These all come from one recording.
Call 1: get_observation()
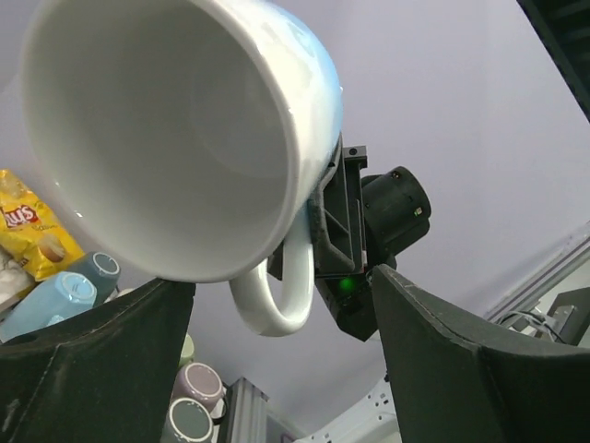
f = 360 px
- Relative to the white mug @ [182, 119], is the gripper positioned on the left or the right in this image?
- Right.
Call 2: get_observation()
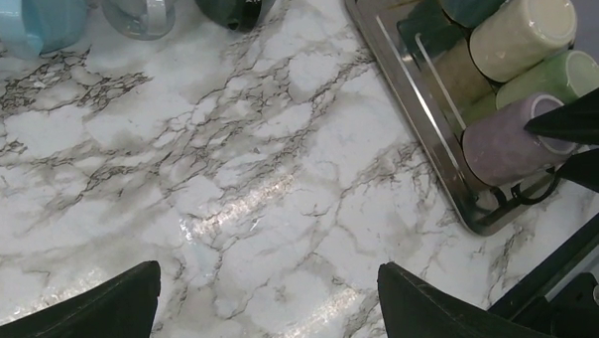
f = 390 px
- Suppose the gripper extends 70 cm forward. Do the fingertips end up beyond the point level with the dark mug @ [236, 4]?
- Yes.
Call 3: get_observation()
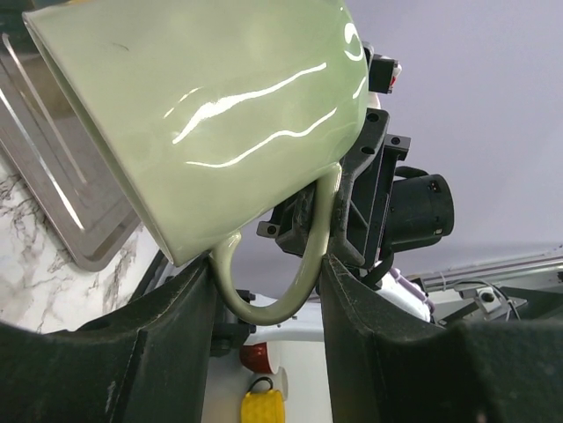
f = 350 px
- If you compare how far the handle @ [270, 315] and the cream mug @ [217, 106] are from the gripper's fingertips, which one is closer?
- The handle.
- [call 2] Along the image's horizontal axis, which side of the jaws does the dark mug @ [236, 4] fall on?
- Left.
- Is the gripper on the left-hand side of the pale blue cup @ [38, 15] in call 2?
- No.
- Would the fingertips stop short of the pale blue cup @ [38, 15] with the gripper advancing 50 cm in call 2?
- No.
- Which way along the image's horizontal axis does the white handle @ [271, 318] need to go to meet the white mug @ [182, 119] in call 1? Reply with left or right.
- Left.
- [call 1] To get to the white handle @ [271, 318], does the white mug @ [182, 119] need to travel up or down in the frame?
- Down.
